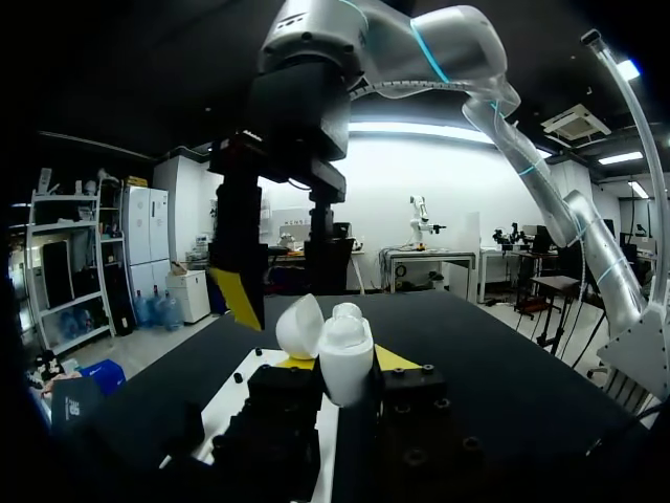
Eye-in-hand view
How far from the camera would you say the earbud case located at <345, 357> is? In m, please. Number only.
0.08
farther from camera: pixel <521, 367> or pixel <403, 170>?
pixel <403, 170>
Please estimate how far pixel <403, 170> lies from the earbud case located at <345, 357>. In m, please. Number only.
3.31
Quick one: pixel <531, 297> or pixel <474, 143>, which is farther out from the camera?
pixel <474, 143>
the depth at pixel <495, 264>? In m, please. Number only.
3.03
